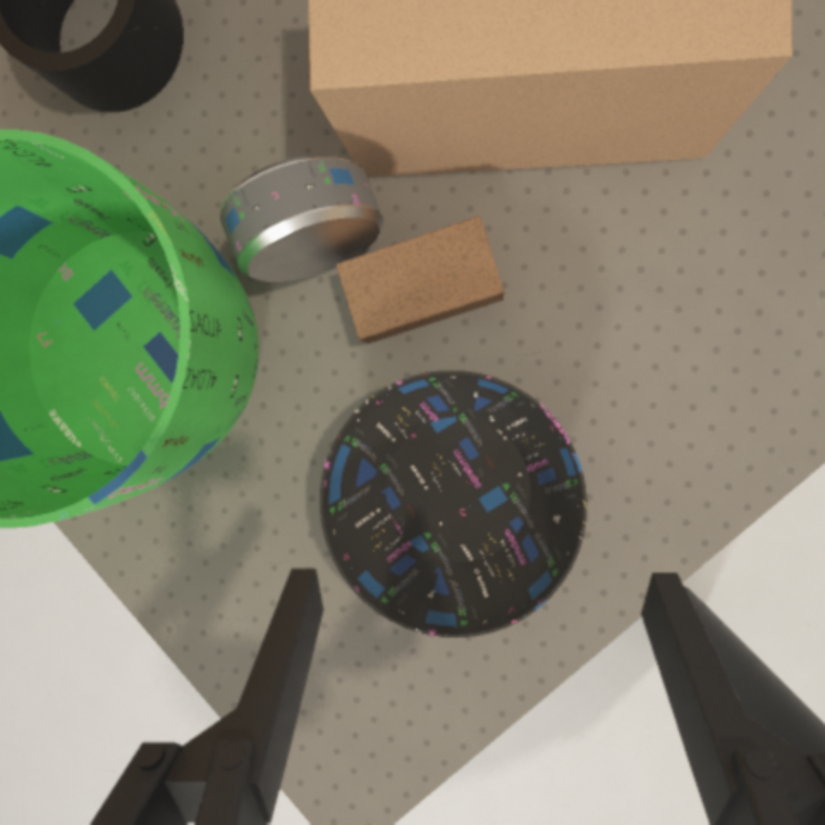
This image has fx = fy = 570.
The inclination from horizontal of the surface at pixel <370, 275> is 0 deg.
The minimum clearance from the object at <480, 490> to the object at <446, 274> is 0.04 m.
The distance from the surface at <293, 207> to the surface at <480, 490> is 0.19 m.
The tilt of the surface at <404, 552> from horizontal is 50 deg.
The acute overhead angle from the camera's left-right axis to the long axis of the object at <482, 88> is 1 deg.
